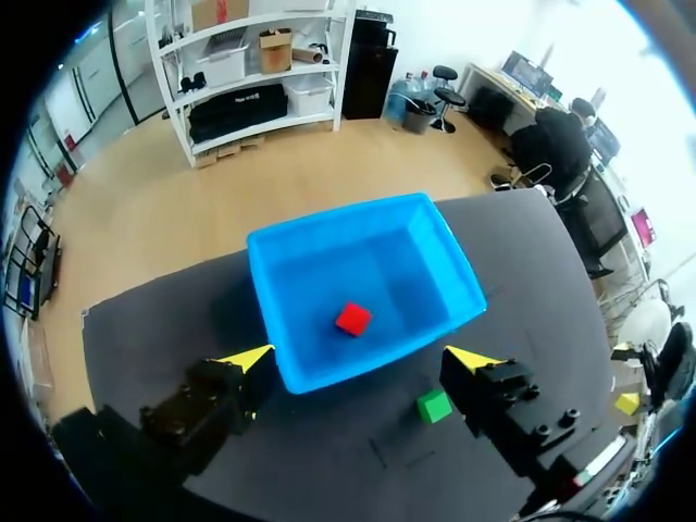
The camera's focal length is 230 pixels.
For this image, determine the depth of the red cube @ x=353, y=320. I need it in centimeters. approx. 23.9 centimeters
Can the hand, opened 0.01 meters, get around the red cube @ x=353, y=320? no
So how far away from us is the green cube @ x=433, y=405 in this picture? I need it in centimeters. approx. 21.6 centimeters
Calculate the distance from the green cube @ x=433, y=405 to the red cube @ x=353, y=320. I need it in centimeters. approx. 13.7 centimeters
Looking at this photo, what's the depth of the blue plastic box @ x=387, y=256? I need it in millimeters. approx. 313 millimeters
